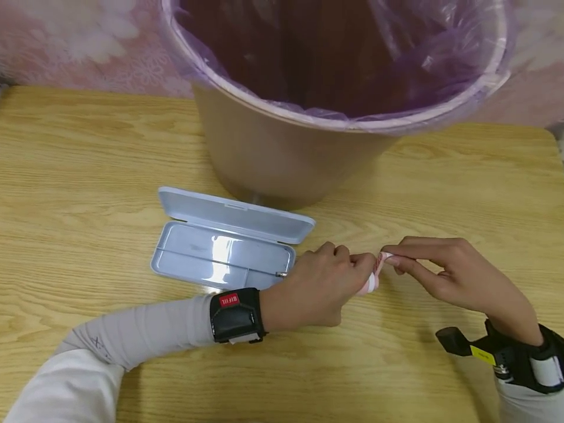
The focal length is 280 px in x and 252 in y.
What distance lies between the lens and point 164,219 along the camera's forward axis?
1.377 feet

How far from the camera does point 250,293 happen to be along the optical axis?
306 mm

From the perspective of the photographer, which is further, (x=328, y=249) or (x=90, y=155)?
(x=90, y=155)

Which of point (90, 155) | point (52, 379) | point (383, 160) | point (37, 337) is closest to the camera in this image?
point (52, 379)

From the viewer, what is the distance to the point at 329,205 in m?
0.48

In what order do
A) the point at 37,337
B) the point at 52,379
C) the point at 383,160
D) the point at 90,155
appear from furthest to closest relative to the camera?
the point at 383,160
the point at 90,155
the point at 37,337
the point at 52,379

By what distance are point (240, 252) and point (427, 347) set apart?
0.997 ft

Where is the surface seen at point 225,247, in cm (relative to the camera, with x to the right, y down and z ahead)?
(-8.4, 5.9, 41.3)

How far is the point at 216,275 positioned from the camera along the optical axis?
40.3cm

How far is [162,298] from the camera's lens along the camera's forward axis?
1.252 ft

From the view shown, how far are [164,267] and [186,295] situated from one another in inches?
2.14

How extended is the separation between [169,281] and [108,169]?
0.739 ft

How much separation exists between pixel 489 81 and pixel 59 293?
0.53 meters

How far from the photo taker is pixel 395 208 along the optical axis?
0.50 m

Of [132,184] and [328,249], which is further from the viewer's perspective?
[132,184]

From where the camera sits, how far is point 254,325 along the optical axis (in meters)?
0.29

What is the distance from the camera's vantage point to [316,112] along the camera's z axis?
179mm

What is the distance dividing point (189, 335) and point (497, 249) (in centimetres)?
49.1

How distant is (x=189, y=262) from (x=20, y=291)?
0.775ft

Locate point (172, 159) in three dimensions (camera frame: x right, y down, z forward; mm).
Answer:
(-182, -96, 451)

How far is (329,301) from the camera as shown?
318mm

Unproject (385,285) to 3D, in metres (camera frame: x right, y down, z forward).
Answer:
(0.156, 0.124, 0.454)
